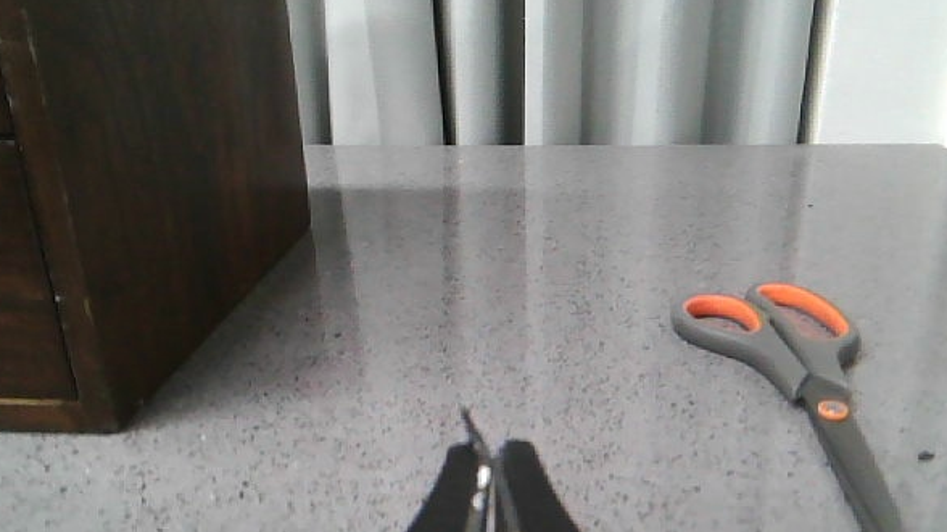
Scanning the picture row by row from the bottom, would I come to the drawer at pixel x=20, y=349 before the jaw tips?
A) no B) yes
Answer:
A
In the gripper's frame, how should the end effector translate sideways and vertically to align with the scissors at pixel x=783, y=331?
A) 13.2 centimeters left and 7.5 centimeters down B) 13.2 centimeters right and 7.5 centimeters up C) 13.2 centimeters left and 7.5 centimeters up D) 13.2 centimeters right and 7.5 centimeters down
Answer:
D
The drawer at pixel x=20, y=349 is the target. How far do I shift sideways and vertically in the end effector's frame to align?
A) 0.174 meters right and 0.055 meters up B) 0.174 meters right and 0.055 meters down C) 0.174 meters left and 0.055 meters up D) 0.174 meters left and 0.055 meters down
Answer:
D
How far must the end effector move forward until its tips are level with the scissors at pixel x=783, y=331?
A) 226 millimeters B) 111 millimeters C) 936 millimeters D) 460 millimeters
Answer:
A
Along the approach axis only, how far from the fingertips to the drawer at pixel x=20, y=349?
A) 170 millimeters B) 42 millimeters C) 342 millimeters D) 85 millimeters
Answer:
A
